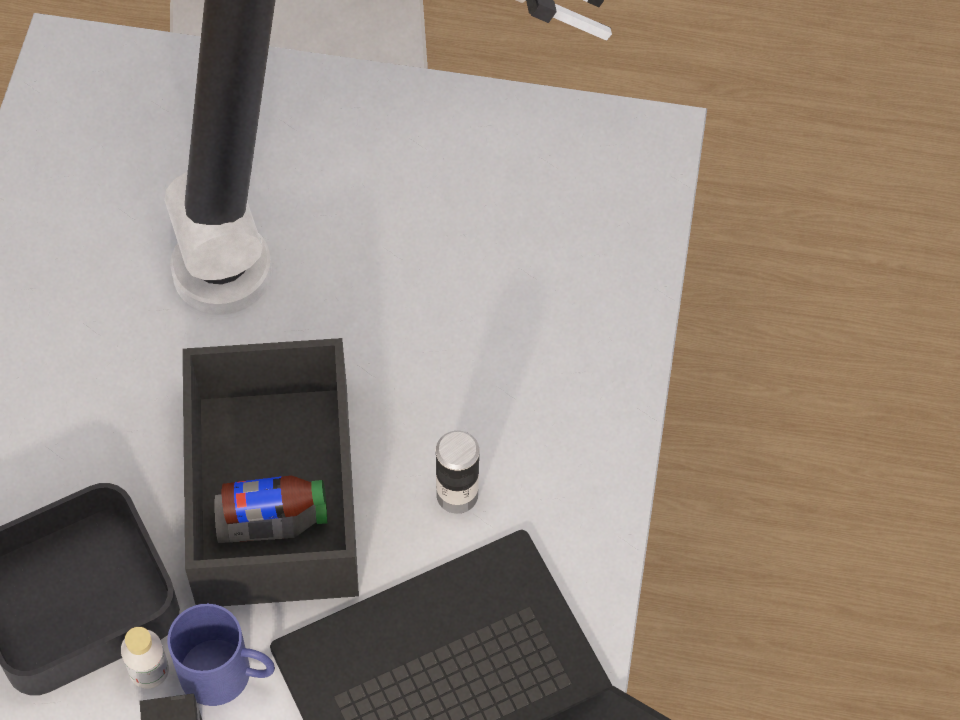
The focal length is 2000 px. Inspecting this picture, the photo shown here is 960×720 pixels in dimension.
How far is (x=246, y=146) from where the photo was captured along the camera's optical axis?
241.5 cm

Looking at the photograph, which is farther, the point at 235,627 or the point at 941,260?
the point at 941,260

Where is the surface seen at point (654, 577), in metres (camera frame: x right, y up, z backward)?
(0.301, -0.376, -3.454)

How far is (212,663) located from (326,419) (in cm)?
35.7

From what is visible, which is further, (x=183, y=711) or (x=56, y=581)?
(x=56, y=581)

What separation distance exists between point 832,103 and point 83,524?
2010mm

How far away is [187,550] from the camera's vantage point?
7.760ft

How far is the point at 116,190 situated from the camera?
2.76 meters

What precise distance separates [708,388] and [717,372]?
38 mm

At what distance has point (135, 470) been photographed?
2.55 m

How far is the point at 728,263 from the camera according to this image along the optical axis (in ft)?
12.37

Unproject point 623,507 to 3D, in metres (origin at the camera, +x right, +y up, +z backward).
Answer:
(0.182, -0.187, -2.532)

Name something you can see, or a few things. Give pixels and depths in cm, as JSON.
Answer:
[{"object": "can", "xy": [457, 471], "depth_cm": 241.6}, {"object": "mug", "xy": [212, 654], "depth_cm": 242.4}]

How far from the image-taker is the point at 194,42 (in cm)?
288.8

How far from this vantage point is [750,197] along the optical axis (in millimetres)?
3846

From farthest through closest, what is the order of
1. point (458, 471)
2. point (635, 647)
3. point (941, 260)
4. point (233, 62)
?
point (941, 260)
point (635, 647)
point (458, 471)
point (233, 62)

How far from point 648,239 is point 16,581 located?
3.121 ft

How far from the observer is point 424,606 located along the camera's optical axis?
96.46 inches
